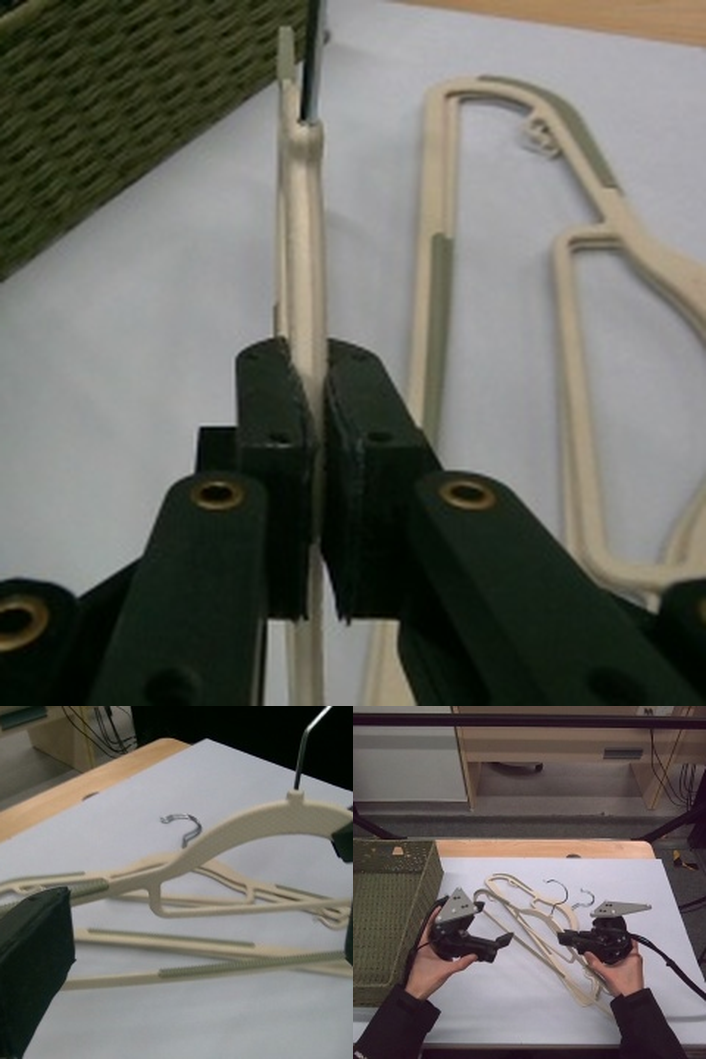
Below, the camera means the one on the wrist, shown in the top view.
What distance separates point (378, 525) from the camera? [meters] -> 0.080m
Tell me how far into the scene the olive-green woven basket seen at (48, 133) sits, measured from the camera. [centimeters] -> 33.7cm
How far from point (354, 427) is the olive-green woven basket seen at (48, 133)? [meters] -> 0.334m
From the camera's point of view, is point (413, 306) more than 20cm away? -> yep
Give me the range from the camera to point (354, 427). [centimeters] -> 8.4cm
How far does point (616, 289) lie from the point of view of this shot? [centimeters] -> 28.2cm
